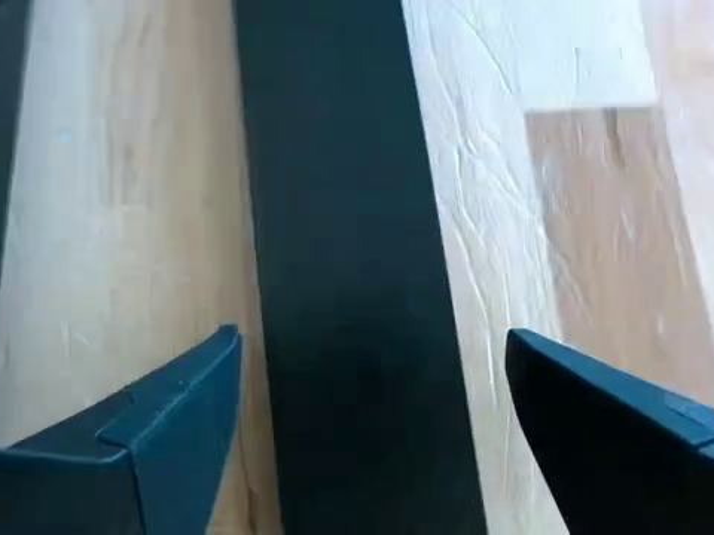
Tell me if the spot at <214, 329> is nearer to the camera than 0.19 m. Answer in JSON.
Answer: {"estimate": true}
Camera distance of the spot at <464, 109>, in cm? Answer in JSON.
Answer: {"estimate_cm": 13.9}
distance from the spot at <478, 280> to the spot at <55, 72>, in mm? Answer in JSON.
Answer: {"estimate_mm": 133}
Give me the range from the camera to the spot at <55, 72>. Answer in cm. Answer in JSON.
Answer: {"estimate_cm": 13.3}
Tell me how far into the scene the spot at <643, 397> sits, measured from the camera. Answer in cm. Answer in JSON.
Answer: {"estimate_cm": 7.4}
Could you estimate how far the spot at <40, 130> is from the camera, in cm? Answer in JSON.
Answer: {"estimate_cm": 13.1}
